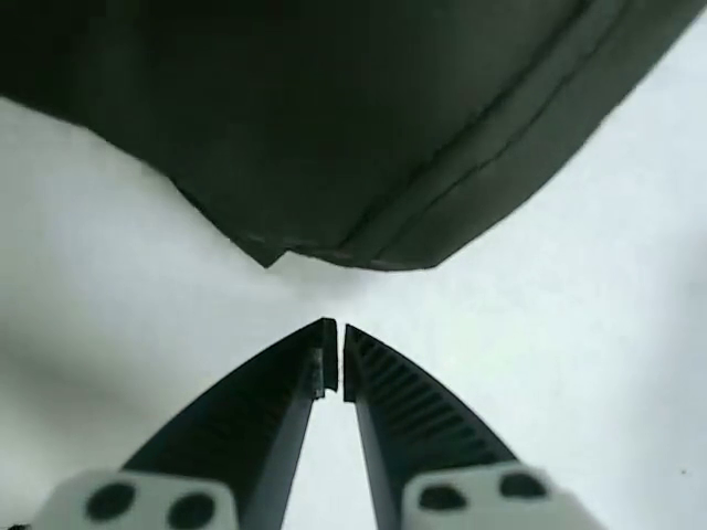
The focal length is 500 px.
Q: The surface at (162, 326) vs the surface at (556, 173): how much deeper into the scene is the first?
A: about 2.4 cm
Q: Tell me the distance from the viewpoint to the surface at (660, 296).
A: about 12.6 cm
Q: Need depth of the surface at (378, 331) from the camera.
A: about 13.5 cm
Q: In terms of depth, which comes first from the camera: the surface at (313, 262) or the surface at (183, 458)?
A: the surface at (183, 458)
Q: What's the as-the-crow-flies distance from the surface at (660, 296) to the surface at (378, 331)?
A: about 7.2 cm
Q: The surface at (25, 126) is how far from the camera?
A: about 11.5 cm
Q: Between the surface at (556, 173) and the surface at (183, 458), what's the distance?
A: about 9.5 cm
